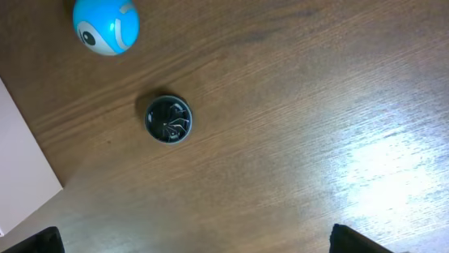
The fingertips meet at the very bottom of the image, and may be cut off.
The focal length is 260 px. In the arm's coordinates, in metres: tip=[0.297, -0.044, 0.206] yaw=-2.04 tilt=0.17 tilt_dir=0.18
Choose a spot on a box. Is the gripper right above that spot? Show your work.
Box: pixel (6, 183)
Going straight down, the gripper lands at: (210, 121)
Offset right in the picture ≈ -0.204 m
Offset up in the picture ≈ -0.055 m
Picture right, in the arm's axes = (cos(yaw), sin(yaw)) = (cos(-2.04), sin(-2.04)) = (-0.452, -0.892)
Picture up, in the arm's axes = (-sin(yaw), cos(yaw)) = (0.892, -0.452)
Move = offset right × picture right + offset up × picture up = -0.204 × (-0.452, -0.892) + (-0.055) × (0.892, -0.452) = (0.043, 0.207) m
New position = tip + move = (0.297, -0.044) + (0.043, 0.207) = (0.340, 0.163) m
Distance to move = √(0.043² + 0.207²) = 0.211 m
Lined up (within 0.02 m)? 0.211 ≥ 0.02, so no
